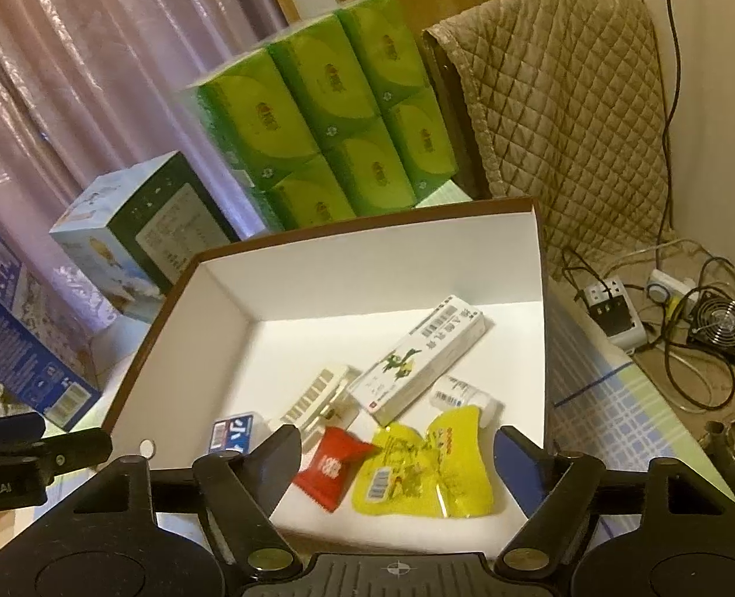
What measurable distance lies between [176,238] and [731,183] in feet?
2.80

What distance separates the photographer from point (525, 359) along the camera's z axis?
0.34m

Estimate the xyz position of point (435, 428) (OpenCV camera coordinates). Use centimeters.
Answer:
(4.9, 9.5, 30.7)

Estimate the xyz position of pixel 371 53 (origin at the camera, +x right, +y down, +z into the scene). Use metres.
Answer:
(0.000, -0.268, 0.424)

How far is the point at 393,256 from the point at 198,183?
26.3cm

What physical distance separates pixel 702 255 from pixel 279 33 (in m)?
0.83

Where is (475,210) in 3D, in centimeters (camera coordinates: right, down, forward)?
(8.1, -6.7, 32.1)

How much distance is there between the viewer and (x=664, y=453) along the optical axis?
0.798ft

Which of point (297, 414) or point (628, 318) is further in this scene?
point (628, 318)

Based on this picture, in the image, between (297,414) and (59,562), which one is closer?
(59,562)

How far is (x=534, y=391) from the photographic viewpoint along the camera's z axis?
0.32 meters

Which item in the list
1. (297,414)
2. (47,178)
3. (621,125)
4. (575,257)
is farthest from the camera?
(47,178)

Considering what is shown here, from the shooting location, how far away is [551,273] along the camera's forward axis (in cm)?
73.0

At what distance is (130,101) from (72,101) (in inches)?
8.16

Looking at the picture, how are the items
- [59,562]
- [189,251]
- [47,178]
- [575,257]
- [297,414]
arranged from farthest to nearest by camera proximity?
1. [47,178]
2. [575,257]
3. [189,251]
4. [297,414]
5. [59,562]

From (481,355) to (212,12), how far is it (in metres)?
1.25

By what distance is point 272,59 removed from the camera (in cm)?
37.7

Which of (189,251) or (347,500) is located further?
(189,251)

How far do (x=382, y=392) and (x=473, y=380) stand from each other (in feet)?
0.25

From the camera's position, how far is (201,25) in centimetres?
106.9

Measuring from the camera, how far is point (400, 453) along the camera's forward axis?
31.7 centimetres

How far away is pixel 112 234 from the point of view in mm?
398

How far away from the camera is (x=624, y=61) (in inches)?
21.60
